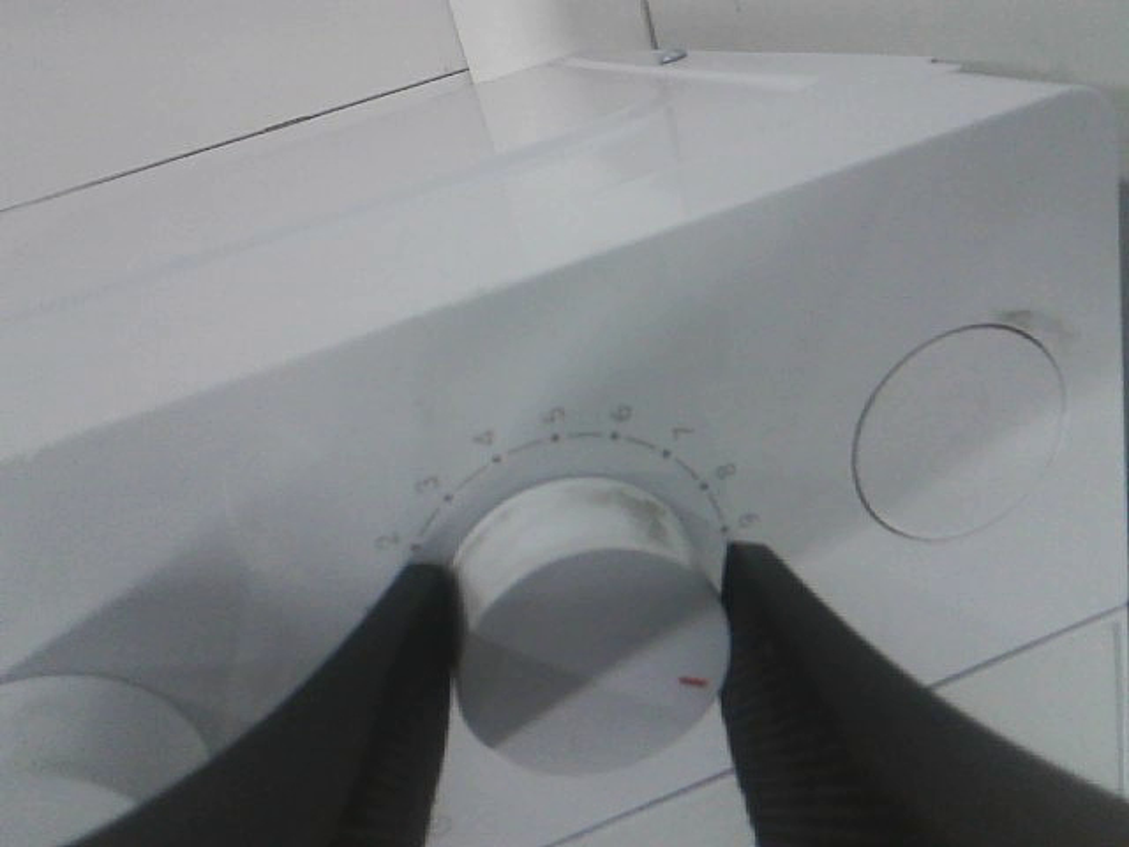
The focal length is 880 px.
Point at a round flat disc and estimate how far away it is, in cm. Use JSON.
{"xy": [962, 433], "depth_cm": 13.3}
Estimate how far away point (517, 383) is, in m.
0.11
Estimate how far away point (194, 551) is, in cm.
11.2
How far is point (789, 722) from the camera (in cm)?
9.0
